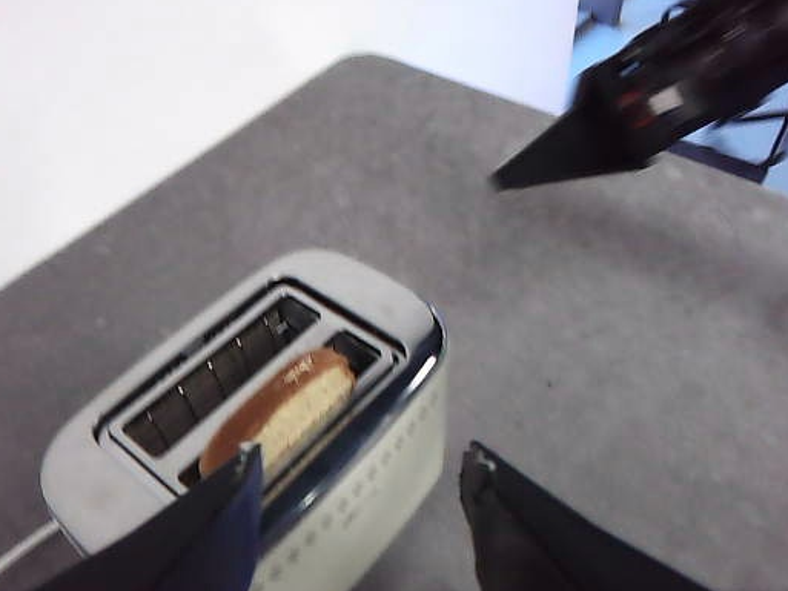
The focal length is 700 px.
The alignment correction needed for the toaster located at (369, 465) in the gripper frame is 0.4cm right and 15.1cm down.
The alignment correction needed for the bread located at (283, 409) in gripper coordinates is 4.2cm left and 9.7cm down.
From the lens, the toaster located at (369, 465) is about 41.4cm away.
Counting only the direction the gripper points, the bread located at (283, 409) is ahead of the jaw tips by 21.3cm.
